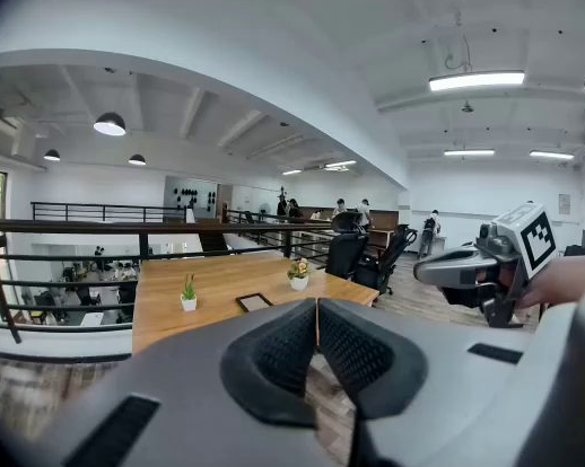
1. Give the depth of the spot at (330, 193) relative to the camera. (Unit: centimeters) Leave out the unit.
587.1
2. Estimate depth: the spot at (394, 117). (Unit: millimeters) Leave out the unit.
2850
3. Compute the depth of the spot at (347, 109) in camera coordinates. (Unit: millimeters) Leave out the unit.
2125
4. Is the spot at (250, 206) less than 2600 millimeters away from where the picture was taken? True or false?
False.
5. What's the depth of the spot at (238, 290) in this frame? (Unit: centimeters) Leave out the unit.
77.6
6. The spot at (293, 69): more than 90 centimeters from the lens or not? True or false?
True.
